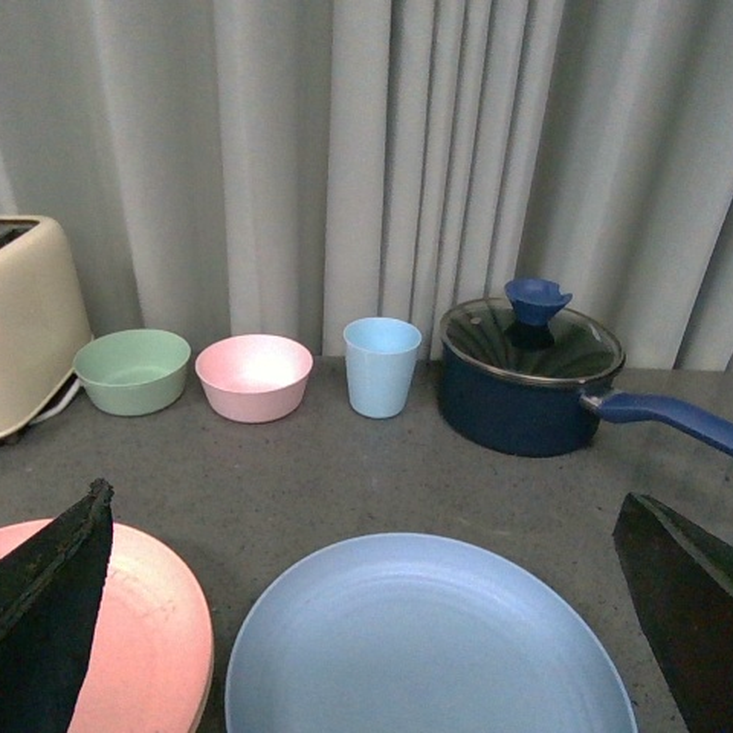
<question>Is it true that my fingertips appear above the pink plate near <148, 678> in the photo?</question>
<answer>yes</answer>
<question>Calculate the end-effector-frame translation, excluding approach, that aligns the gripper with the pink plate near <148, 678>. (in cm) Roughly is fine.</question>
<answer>11 to the left and 27 down</answer>
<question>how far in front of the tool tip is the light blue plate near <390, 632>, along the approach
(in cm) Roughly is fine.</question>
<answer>18</answer>
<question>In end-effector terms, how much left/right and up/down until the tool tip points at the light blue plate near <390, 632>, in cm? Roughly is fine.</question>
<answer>4 to the right and 27 down</answer>
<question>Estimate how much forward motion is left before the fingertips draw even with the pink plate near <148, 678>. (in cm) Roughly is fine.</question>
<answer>14</answer>
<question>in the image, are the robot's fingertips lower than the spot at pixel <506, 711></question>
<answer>no</answer>
